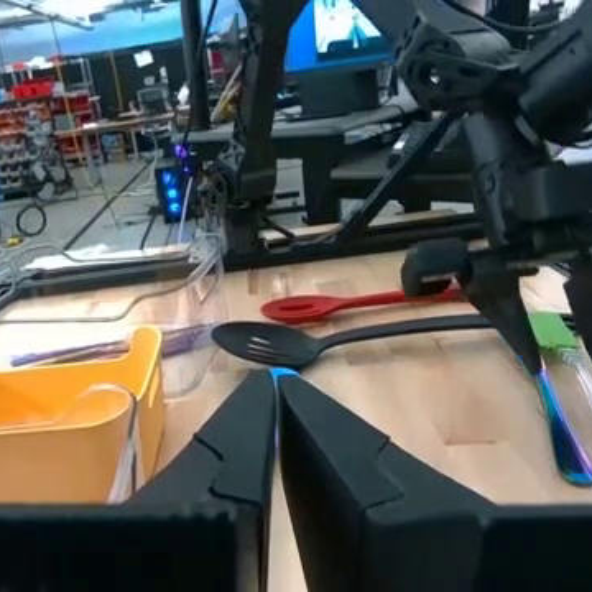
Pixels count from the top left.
[request] Estimate how much forward motion is left before the fingertips draw level with the thin iridescent blue cutlery handle seen at (569,453). A rough figure will do.
[reply] That'd be 18 centimeters.
[request] Does the thin iridescent blue cutlery handle seen at (569,453) appear on the left or right relative to the tool tip?
[reply] right
[request] For alignment with the thin iridescent blue cutlery handle seen at (569,453), how much vertical motion in the tool frame does the gripper need? A rough figure will do.
[reply] 15 centimeters down relative to the gripper axis.
